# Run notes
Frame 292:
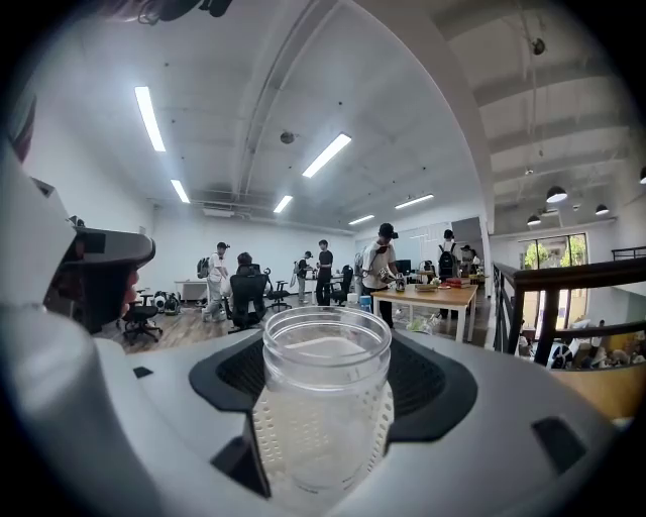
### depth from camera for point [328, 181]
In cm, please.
455 cm

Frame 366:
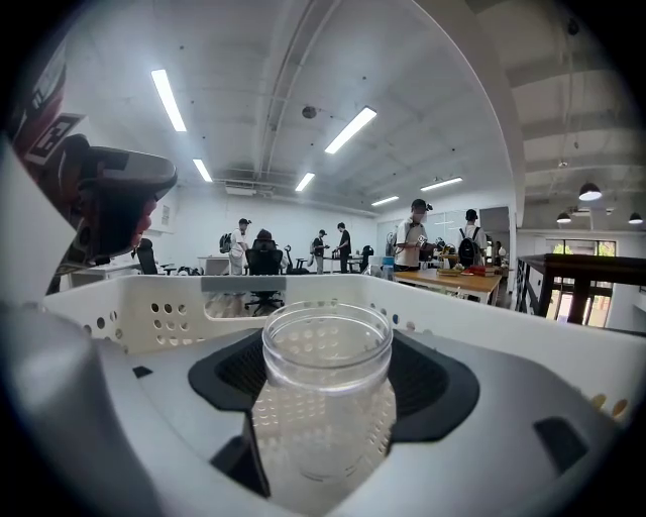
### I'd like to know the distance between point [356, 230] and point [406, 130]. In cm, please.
452 cm

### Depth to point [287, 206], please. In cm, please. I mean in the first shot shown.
575 cm

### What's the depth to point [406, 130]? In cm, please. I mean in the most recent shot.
267 cm

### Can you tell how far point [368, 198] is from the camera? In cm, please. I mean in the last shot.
671 cm

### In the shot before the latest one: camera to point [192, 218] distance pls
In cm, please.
421 cm

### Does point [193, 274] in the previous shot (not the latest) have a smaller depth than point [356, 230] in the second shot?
yes

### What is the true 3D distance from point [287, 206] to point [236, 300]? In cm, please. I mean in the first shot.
468 cm

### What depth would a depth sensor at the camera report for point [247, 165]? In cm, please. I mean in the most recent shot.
392 cm

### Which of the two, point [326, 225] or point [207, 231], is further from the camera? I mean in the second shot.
point [326, 225]

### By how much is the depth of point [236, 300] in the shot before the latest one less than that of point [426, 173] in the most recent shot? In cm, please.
250 cm

